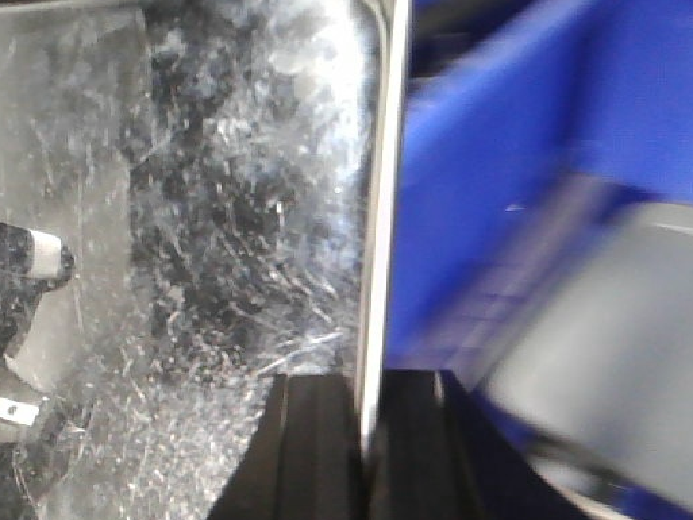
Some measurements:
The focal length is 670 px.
distance between the spot at (431, 473) and the spot at (173, 222) (millimeters): 93
the spot at (592, 200) range from camera (millimeters): 524
depth to the spot at (22, 39) (millimeters): 170
the spot at (690, 277) observed depth (millimeters): 447
the spot at (173, 222) distance from lens (millimeters): 155
the spot at (557, 385) depth value (millimeters): 396
the spot at (557, 385) to the spot at (22, 39) straight line (millimeters): 333
distant one of the spot at (526, 436), the spot at (431, 473): spot at (526, 436)
